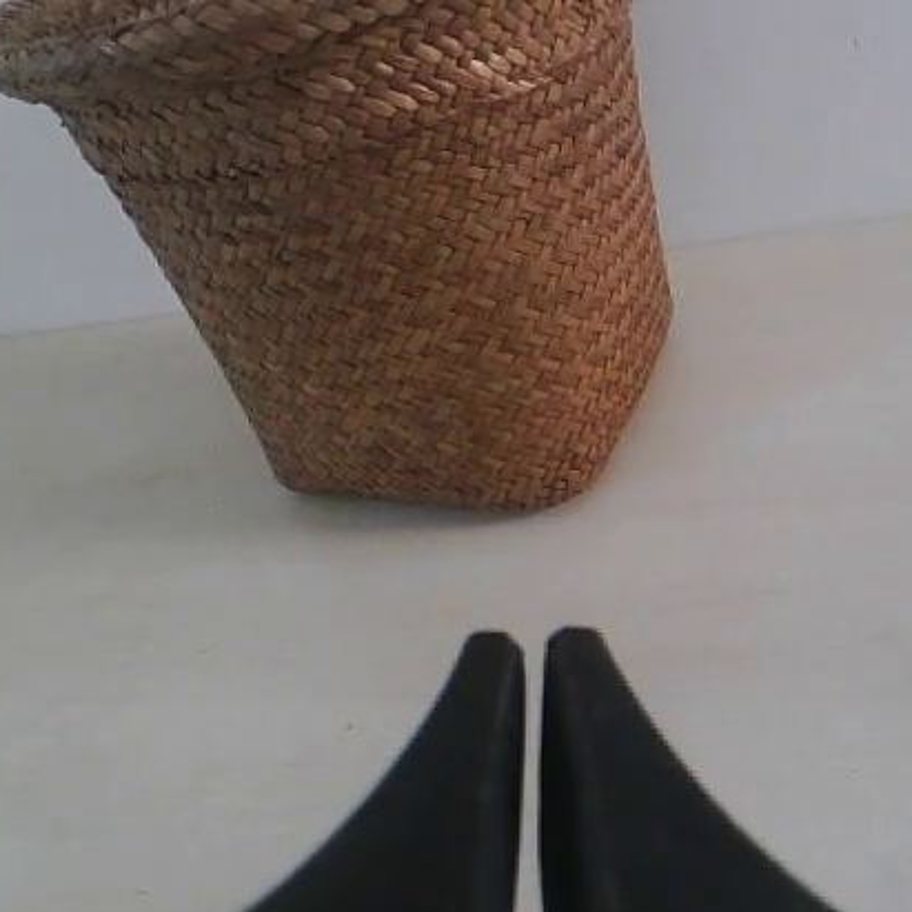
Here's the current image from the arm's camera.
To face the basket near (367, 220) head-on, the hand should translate 6 cm to the left and 0 cm up.
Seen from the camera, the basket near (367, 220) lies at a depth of 37 cm.
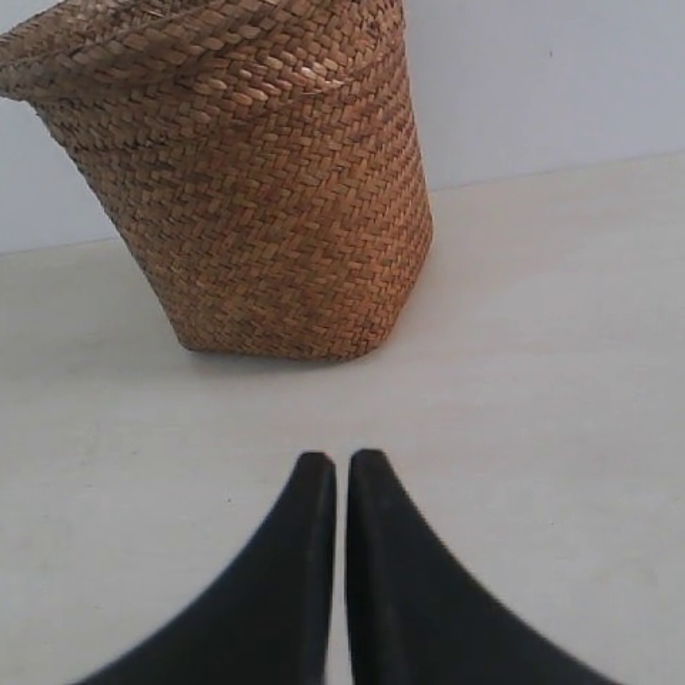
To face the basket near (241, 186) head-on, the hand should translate 5 cm to the left and 0 cm up.
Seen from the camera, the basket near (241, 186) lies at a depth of 38 cm.
